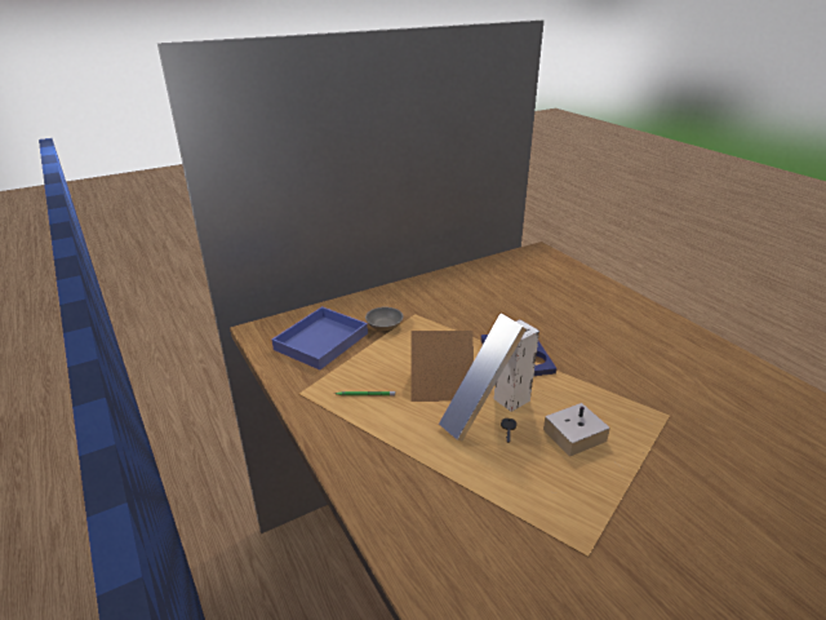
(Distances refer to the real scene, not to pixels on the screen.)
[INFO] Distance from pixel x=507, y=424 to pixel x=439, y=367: 16.3 centimeters
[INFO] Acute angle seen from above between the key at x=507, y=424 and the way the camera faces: 10°
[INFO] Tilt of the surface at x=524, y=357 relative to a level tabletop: 90°
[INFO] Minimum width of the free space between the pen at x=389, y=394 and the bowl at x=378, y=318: 19.4 centimeters
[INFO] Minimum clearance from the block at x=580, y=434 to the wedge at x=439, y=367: 13.4 centimeters
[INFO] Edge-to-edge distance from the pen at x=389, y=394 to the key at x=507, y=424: 19.8 centimeters
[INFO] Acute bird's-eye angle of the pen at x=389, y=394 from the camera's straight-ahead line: 90°
